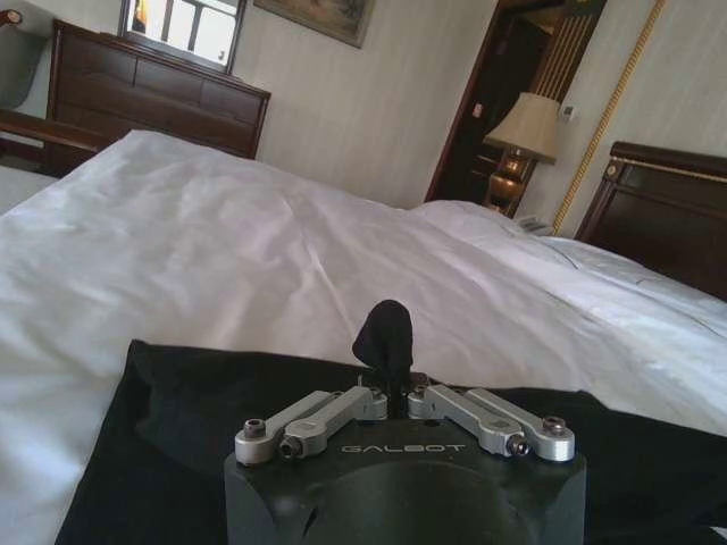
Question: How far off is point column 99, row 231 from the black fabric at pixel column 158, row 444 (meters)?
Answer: 0.394 m

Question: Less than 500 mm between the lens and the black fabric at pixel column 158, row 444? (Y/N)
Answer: Y

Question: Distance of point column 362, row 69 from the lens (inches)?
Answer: 133.1 in

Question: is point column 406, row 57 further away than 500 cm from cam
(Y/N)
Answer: N

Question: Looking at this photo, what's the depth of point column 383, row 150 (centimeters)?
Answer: 368.0 cm

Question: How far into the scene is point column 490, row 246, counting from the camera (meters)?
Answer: 1.345 m

